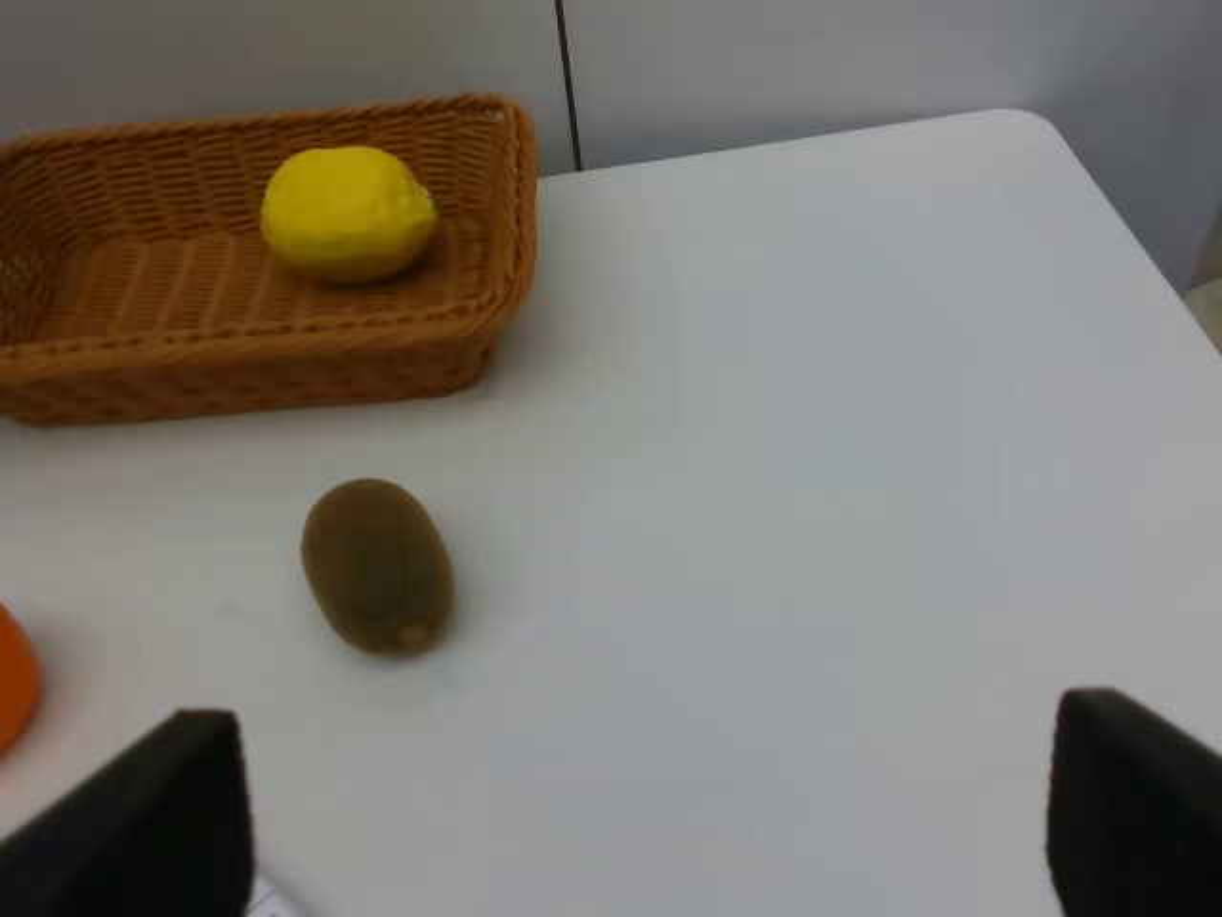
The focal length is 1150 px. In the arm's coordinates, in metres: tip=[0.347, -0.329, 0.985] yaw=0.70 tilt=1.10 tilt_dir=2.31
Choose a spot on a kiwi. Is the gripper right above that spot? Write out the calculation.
Kiwi: pixel (379, 564)
Where the gripper would land: below the picture
Offset right in the picture ≈ -0.106 m
Offset up in the picture ≈ 0.198 m
Picture right, in the arm's axes = (cos(yaw), sin(yaw)) = (cos(0.70), sin(0.70)) = (0.765, 0.644)
Picture up, in the arm's axes = (-sin(yaw), cos(yaw)) = (-0.644, 0.765)
Move = offset right × picture right + offset up × picture up = -0.106 × (0.765, 0.644) + 0.198 × (-0.644, 0.765) = (-0.209, 0.083) m
New position = tip + move = (0.347, -0.329) + (-0.209, 0.083) = (0.138, -0.246) m
Distance to move = √((-0.209)² + 0.083²) = 0.225 m
Lined up (within 0.02 m)? 0.225 ≥ 0.02, so no
